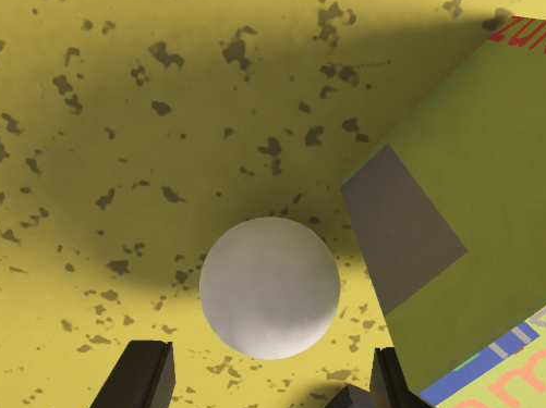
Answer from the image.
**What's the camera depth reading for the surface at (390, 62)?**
Somewhere near 12.3cm.

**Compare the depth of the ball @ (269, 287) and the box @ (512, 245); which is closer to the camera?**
The box, by the look of it.

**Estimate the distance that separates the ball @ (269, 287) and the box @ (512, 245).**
Estimated: 5.8cm.

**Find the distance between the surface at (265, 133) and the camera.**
Roughly 13.1cm from the viewpoint.

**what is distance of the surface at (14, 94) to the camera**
Approximately 12.6cm.

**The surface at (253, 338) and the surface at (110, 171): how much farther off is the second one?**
Just about 2.3cm.

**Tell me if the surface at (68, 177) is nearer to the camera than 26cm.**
yes

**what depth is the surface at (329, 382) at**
17.4cm or so.

